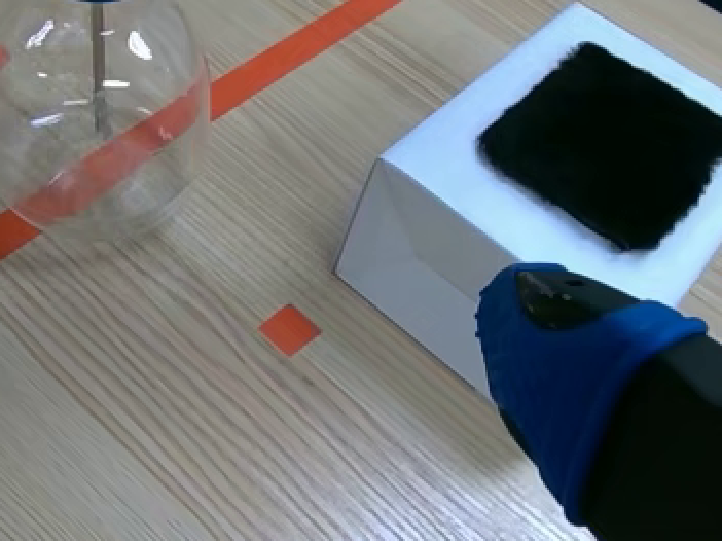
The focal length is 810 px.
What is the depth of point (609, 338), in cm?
9.2
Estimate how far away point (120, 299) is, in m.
0.337
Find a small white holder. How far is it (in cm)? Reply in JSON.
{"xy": [439, 225], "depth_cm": 29.5}
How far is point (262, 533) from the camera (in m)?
0.291
